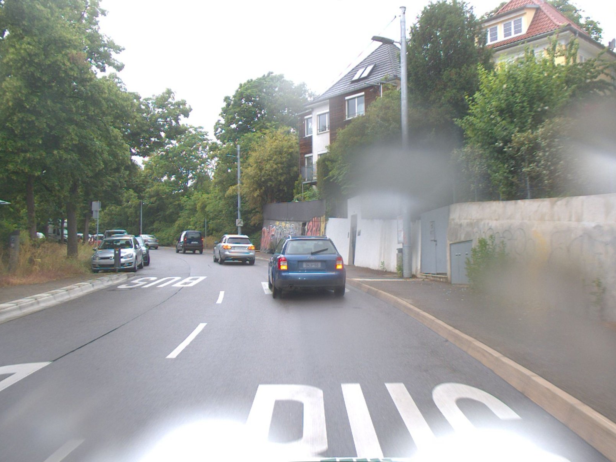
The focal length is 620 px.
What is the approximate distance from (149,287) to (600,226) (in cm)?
1281

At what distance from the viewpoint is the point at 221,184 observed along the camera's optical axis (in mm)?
58168

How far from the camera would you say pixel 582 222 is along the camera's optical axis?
1001cm

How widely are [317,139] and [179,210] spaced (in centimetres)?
3552

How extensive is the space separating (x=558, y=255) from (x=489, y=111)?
4267 mm

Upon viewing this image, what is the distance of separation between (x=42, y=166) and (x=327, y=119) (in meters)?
27.8

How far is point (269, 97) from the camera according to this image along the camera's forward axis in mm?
64944

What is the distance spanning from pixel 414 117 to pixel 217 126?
4908 centimetres

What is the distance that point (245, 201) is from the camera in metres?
54.1

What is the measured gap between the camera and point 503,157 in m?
13.4

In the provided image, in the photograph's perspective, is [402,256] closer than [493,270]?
No

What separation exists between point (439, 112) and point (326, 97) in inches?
1110

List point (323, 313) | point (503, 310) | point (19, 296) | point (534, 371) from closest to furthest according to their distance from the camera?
point (534, 371) < point (503, 310) < point (323, 313) < point (19, 296)

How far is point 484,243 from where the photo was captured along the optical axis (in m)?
14.1

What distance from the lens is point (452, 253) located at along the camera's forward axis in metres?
17.0

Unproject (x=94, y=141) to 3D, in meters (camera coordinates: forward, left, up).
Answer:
(22.71, 7.68, 3.08)

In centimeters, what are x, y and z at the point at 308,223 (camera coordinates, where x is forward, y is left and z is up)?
(3848, -2, 46)

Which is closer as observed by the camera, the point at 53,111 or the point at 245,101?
the point at 53,111

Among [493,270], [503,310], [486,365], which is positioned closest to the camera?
[486,365]

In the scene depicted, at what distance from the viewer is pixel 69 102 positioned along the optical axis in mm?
21412

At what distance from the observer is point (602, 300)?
913 cm

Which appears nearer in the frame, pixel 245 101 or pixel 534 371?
pixel 534 371

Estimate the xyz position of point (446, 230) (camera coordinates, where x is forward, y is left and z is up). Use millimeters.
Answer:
(17627, -3974, 26)
